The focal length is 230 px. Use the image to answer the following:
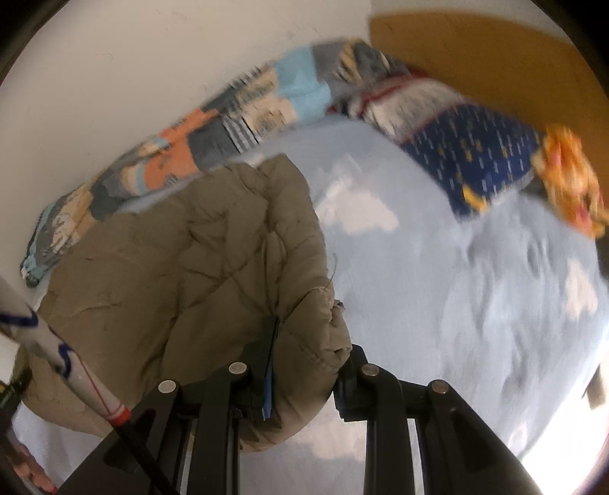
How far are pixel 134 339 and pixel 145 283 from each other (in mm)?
46

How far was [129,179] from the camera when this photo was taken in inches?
21.03

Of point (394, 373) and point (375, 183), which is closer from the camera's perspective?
point (394, 373)

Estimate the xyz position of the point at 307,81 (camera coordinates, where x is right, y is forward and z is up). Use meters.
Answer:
(0.020, 0.496, 0.492)

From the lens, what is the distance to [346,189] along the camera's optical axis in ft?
1.228

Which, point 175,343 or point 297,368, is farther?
point 175,343

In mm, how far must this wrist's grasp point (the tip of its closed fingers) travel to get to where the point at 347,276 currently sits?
155

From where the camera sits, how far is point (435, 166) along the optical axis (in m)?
0.365

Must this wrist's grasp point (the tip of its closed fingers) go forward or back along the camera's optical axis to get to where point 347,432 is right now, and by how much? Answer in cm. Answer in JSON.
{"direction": "forward", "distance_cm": 3.4}

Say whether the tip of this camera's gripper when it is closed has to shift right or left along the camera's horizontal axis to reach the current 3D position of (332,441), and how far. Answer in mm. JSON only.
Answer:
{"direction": "right", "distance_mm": 28}

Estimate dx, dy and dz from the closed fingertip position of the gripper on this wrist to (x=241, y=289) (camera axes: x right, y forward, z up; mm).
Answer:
(-39, 18, 19)

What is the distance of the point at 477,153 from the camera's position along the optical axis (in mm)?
296

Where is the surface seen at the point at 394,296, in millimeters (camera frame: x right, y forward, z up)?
(104, 242, -37)

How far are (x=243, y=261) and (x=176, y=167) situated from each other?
1.803 ft

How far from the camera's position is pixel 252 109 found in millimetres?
537

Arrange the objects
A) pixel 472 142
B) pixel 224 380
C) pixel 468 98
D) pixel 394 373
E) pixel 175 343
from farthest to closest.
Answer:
pixel 468 98
pixel 472 142
pixel 394 373
pixel 175 343
pixel 224 380

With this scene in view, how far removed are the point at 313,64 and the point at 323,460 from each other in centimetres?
79.7

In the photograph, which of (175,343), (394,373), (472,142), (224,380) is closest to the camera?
(224,380)

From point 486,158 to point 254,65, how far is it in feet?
3.247

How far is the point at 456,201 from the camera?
316 millimetres

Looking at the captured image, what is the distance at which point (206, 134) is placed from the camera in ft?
1.780

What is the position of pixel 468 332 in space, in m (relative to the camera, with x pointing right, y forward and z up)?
(0.177, 0.192, -0.074)

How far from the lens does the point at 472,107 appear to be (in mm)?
333

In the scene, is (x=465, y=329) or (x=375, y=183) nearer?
(x=465, y=329)

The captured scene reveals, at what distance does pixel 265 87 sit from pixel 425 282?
26.41 inches

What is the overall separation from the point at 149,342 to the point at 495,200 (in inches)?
19.44

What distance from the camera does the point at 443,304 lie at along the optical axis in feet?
0.721
